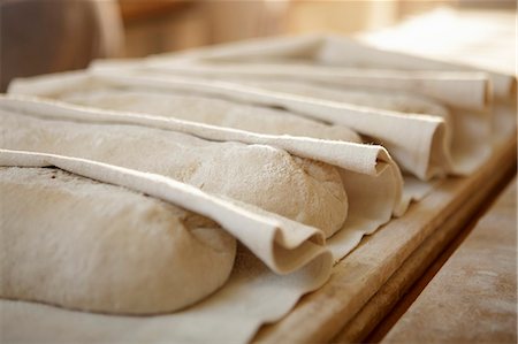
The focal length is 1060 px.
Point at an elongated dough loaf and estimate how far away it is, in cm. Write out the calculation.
Position in the image: (208, 111)
Edges: (56, 97), (358, 136)
Size in pixels = sqrt((358 - 56)^2 + (136 - 97)^2) = 305 px
Real size: about 29.0 cm
Depth = focal length * real size / size in pixels = 1060 * 29.0 / 305 = 100.8 cm
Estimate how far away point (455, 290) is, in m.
0.844
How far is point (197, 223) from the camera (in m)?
0.791
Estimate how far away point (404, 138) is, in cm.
97.9
